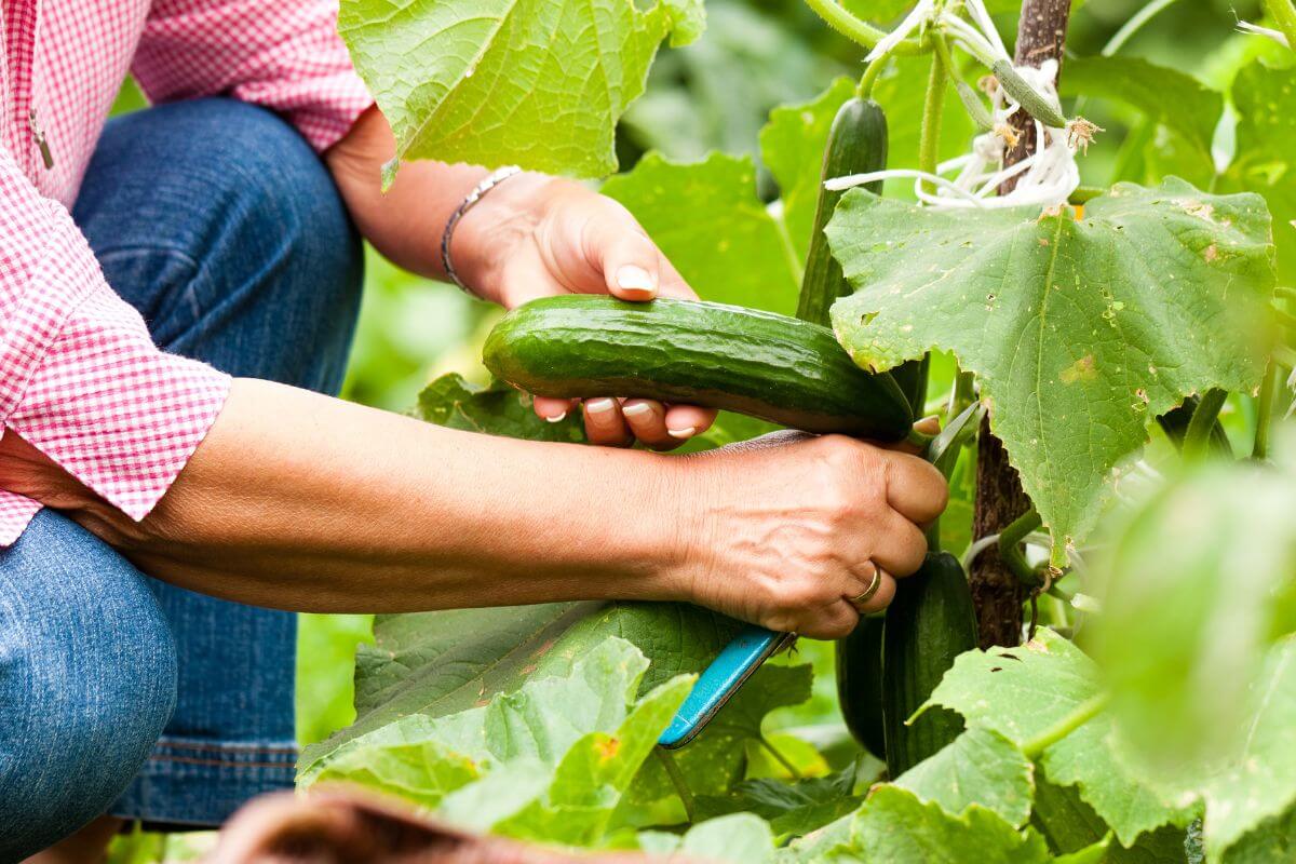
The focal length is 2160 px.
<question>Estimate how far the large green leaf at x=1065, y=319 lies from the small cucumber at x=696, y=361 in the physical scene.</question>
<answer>Close to 6.6 in.</answer>
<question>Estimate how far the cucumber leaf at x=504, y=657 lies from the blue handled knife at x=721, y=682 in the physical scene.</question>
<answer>Close to 4.4 in.</answer>
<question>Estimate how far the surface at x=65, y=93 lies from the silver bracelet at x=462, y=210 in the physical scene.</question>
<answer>Close to 9.1 in.</answer>
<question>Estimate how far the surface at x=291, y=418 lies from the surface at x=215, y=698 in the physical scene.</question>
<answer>Close to 13.2 in.</answer>
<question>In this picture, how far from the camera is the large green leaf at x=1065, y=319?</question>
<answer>I'd say 36.1 in.</answer>
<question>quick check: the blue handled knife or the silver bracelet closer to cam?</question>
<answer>The closer one is the blue handled knife.</answer>
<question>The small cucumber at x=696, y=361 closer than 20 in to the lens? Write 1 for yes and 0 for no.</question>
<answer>0</answer>
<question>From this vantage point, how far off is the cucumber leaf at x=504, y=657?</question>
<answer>39.9 in, roughly.</answer>
